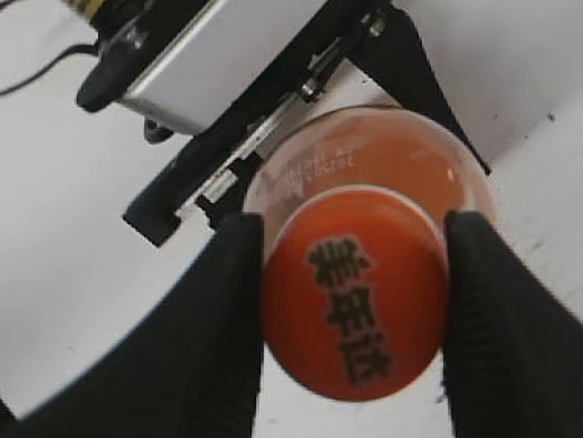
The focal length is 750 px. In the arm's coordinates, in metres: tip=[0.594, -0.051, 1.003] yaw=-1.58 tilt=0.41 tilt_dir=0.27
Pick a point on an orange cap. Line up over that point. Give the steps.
Orange cap: at (355, 294)
Where the gripper would land: (356, 276)
Offset right in the picture ≈ 0.000 m
Offset up in the picture ≈ 0.000 m
Picture right, in the arm's axes = (cos(yaw), sin(yaw)) = (cos(-1.58), sin(-1.58)) = (-0.009, -1.000)
Picture up, in the arm's axes = (-sin(yaw), cos(yaw)) = (1.000, -0.009)
Move = offset right × picture right + offset up × picture up = 0.000 × (-0.009, -1.000) + 0.000 × (1.000, -0.009) = (0.000, 0.000) m
New position = tip + move = (0.594, -0.051) + (0.000, 0.000) = (0.594, -0.051) m
Length of the move = √(0.000² + 0.000²) = 0.000 m
Already lined up (within 0.02 m)? 0.000 < 0.02, so yes
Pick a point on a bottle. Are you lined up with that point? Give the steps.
Bottle: at (355, 194)
Where the gripper would land: (356, 276)
Offset right in the picture ≈ 0.000 m
Offset up in the picture ≈ 0.014 m
Picture right, in the arm's axes = (cos(yaw), sin(yaw)) = (cos(-1.58), sin(-1.58)) = (-0.009, -1.000)
Picture up, in the arm's axes = (-sin(yaw), cos(yaw)) = (1.000, -0.009)
Move = offset right × picture right + offset up × picture up = 0.000 × (-0.009, -1.000) + 0.014 × (1.000, -0.009) = (0.014, 0.000) m
New position = tip + move = (0.594, -0.051) + (0.014, 0.000) = (0.608, -0.051) m
Length of the move = √(0.014² + 0.000²) = 0.014 m
Lined up (within 0.02 m)? 0.014 < 0.02, so yes
